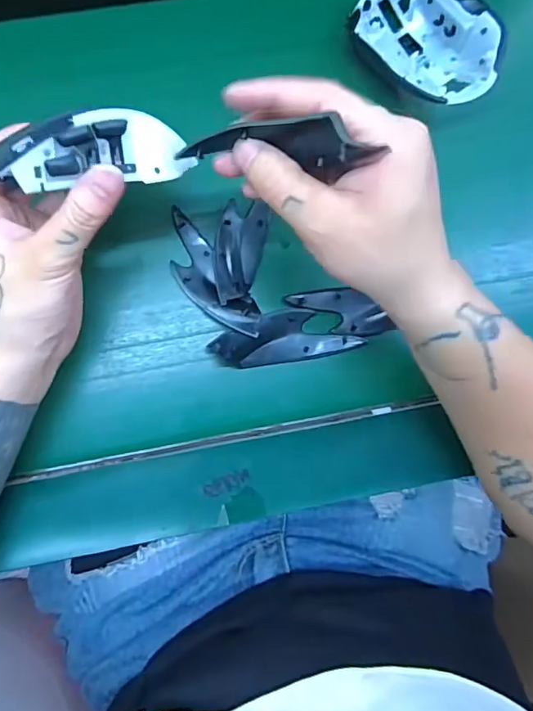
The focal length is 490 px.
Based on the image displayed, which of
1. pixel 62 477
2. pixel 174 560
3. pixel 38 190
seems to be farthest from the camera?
pixel 174 560

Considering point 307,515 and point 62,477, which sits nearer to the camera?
point 62,477

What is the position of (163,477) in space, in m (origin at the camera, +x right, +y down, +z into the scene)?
(-0.072, 0.076, 0.329)

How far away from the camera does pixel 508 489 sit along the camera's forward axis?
0.312 meters

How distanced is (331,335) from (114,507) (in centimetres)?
18.4

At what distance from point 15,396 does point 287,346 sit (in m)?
0.174

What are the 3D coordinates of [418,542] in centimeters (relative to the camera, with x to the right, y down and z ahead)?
(12.4, 15.4, 47.7)

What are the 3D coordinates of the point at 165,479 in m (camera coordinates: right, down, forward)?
(-0.070, 0.077, 0.329)

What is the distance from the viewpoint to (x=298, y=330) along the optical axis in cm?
34.3

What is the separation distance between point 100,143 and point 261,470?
0.226 metres

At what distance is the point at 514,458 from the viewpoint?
29.6cm

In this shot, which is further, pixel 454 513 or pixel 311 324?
pixel 454 513

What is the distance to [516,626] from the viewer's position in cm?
54.8

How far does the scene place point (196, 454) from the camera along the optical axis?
33.2cm

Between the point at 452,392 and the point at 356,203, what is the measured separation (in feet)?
0.427

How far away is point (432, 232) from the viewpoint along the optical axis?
0.750ft

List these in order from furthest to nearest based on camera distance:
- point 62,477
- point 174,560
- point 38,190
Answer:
point 174,560 → point 62,477 → point 38,190

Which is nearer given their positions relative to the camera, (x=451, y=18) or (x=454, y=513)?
(x=451, y=18)

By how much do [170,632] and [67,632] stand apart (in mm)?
114

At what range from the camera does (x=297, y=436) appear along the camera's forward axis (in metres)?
0.347

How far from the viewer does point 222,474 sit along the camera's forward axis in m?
0.333

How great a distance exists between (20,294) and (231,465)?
0.578ft

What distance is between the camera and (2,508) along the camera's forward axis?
0.989ft
